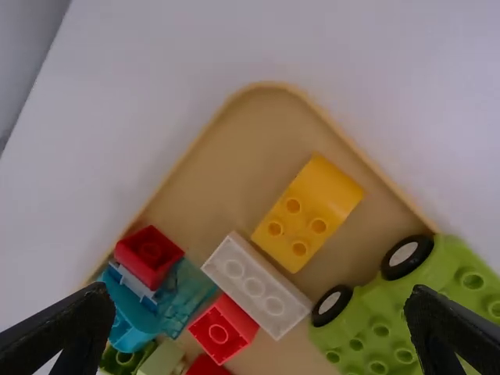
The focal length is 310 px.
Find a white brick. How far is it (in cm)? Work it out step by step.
Position in the image: (256, 284)
Endpoints: (216, 248), (297, 324)
Apparent span = sqrt((297 - 216)^2 + (324 - 248)^2) = 111 px
True span ≈ 6.4 cm
Distance from the camera = focal length * true span / apparent span = 310 * 6.4 / 111 = 17.9 cm
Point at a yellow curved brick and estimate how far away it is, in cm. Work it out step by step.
Position in the image: (308, 212)
Endpoints: (272, 257), (342, 171)
Apparent span = sqrt((342 - 272)^2 + (257 - 171)^2) = 111 px
True span ≈ 5.9 cm
Distance from the camera = focal length * true span / apparent span = 310 * 5.9 / 111 = 16.5 cm
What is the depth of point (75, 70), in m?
0.209
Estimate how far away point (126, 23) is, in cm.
18.7
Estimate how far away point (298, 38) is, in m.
0.156
